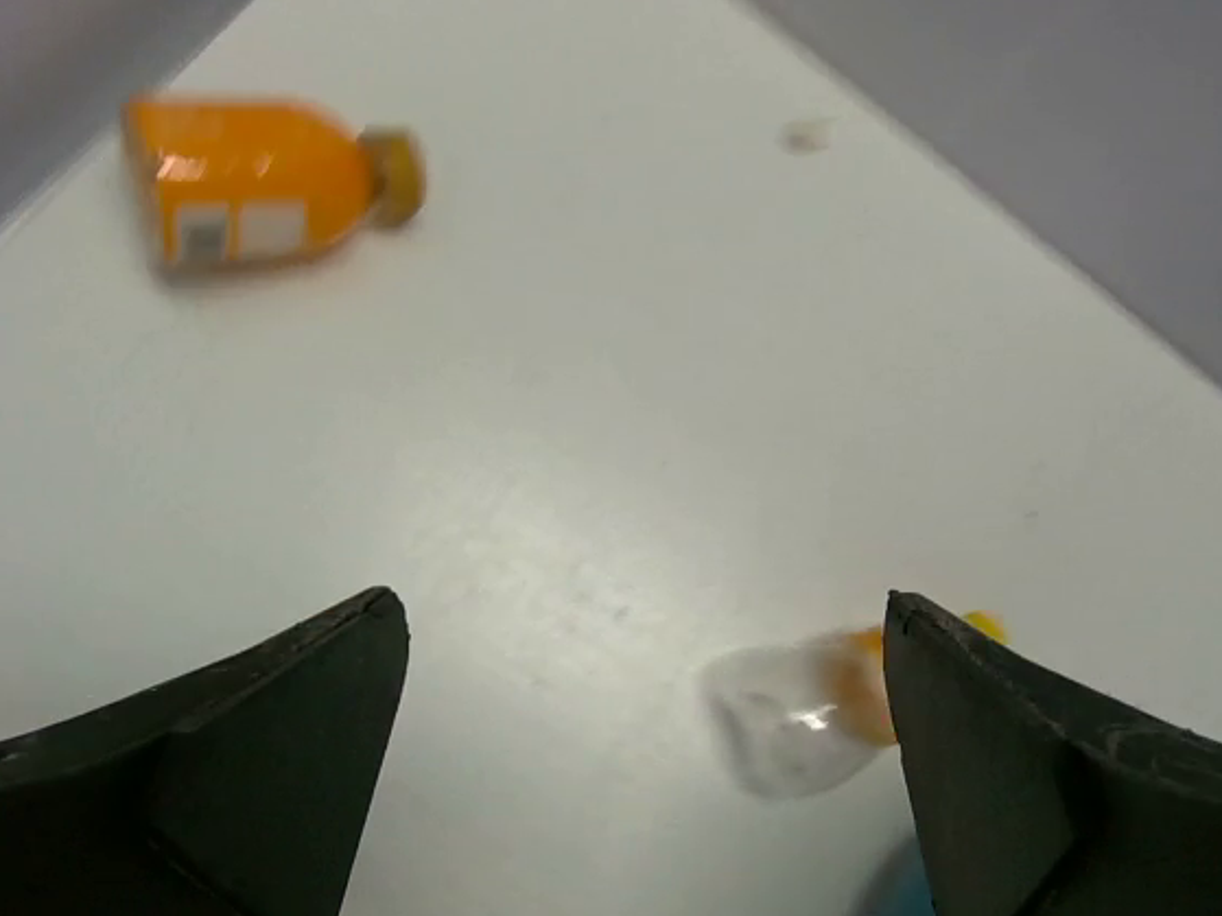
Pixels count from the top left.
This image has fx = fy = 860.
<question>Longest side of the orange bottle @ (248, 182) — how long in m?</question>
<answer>0.116 m</answer>
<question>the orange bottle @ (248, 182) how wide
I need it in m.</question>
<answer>0.068 m</answer>
